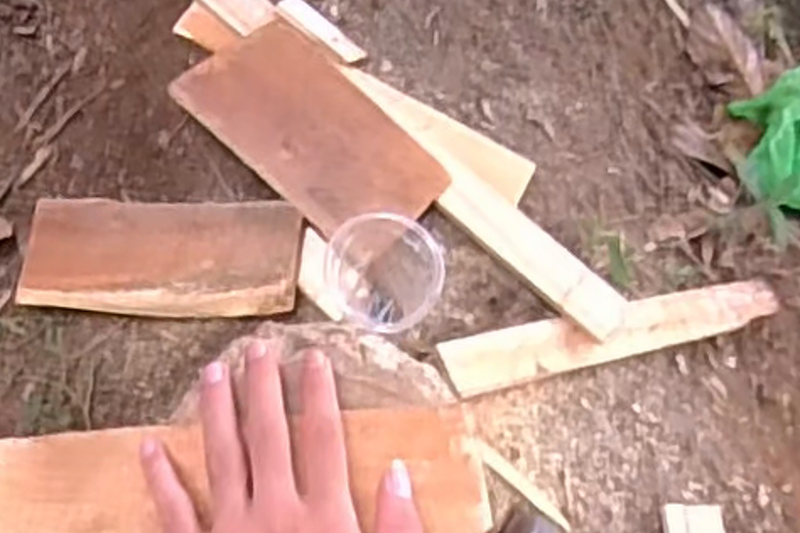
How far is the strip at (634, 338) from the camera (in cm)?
71.1
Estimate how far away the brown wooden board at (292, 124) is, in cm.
70.3
